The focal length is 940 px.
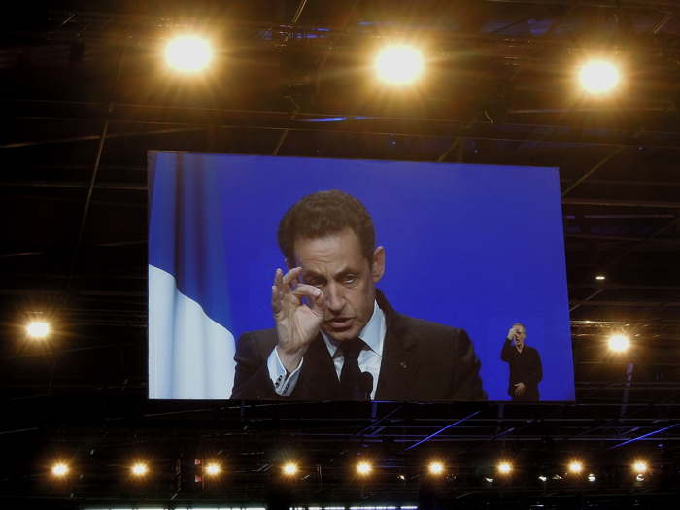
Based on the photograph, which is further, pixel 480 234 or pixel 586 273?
pixel 586 273

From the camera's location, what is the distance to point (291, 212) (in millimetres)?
8641

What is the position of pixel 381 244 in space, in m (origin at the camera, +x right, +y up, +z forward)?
(0.38, 0.10, 8.70)

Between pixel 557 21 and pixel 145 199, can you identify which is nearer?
pixel 557 21

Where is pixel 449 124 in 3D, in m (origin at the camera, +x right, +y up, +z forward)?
(1.16, 1.39, 10.02)

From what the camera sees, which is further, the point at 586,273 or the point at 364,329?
the point at 586,273

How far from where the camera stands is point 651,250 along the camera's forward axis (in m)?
14.0

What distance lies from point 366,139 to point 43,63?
3.64 metres

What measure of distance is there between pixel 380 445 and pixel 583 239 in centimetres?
1215

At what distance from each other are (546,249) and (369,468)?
1753cm

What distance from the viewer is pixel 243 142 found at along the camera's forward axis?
10.7 metres

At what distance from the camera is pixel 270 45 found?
28.8 feet

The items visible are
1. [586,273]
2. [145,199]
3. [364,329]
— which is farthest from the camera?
[586,273]

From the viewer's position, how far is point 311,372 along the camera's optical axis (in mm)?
8156

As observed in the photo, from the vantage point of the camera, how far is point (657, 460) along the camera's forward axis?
89.9 feet

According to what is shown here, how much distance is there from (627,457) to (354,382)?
20508 mm

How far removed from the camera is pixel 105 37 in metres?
8.30

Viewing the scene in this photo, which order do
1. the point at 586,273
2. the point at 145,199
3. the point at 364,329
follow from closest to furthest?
the point at 364,329
the point at 145,199
the point at 586,273

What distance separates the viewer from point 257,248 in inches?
336

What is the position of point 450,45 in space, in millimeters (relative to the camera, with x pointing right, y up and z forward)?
(1061, 2019, 9055)

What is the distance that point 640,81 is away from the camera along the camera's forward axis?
31.2 feet

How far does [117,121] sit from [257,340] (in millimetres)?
2828

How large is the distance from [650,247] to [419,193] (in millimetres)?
6287
